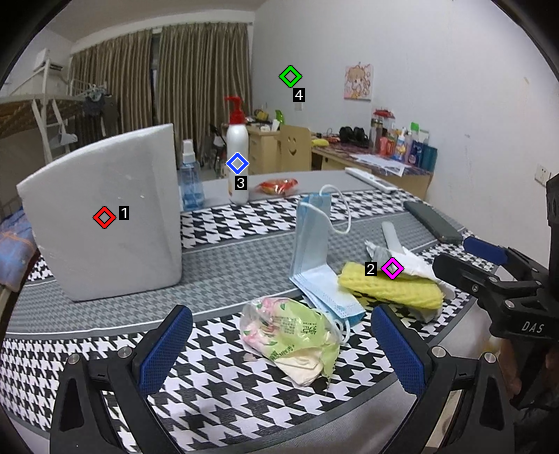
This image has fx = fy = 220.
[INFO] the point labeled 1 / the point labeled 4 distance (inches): 105
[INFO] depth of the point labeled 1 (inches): 6
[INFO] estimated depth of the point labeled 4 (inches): 77
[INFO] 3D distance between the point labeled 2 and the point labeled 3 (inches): 11
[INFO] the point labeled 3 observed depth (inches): 14
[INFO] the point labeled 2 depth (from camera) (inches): 8
